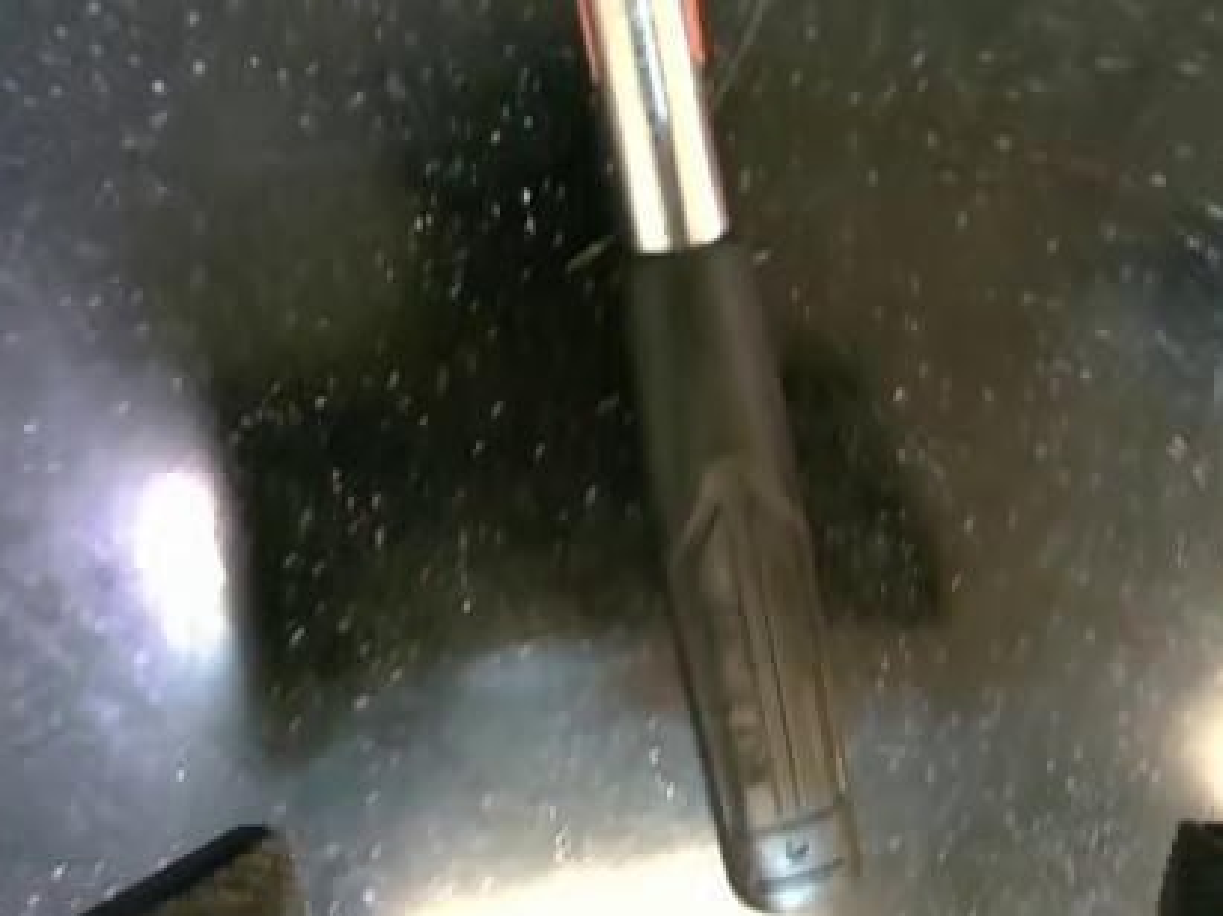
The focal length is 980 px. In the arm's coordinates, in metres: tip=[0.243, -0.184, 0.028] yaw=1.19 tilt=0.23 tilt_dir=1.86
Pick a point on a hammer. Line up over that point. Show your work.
Hammer: pixel (736, 652)
Where the gripper would land: (703, 720)
Gap right in the image: about 0.000 m
Gap up in the image: about 0.018 m
Image right, in the arm's axes = (cos(yaw), sin(yaw)) = (cos(1.19), sin(1.19)) = (0.372, 0.928)
Image up, in the arm's axes = (-sin(yaw), cos(yaw)) = (-0.928, 0.372)
Move = gap right * image right + gap up * image up = 0.000 * (0.372, 0.928) + 0.018 * (-0.928, 0.372) = (-0.017, 0.007) m
New position = tip + move = (0.243, -0.184) + (-0.017, 0.007) = (0.226, -0.177) m
Distance to move = sqrt((-0.017)^2 + 0.007^2) = 0.018 m
Lined up before the move (within 0.02 m)? 0.018 < 0.02, so yes
